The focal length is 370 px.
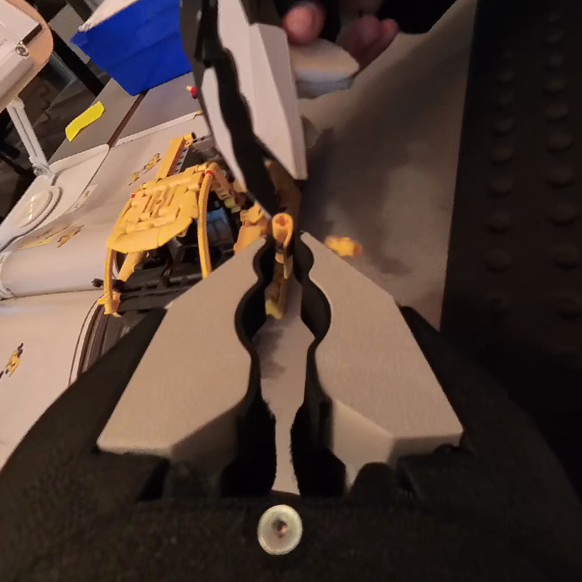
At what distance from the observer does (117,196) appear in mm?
406

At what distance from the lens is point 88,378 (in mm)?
77

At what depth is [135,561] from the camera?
0.049m

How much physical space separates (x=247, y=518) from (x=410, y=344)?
50 millimetres

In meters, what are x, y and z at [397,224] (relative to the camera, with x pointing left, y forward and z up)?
(-0.064, 0.222, 0.042)

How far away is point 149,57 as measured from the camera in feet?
1.653

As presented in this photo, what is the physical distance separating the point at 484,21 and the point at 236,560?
1.098 ft

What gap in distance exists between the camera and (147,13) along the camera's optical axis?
17.45 inches

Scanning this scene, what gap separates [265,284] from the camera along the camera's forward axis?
0.117 meters

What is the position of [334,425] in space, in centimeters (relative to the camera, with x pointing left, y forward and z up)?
(-0.8, 7.2, -2.5)

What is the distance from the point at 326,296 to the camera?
0.328 ft

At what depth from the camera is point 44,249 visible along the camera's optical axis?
0.332m

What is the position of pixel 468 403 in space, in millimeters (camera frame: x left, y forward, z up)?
(-34, 73, -21)

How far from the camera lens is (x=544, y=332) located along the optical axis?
13.9 centimetres
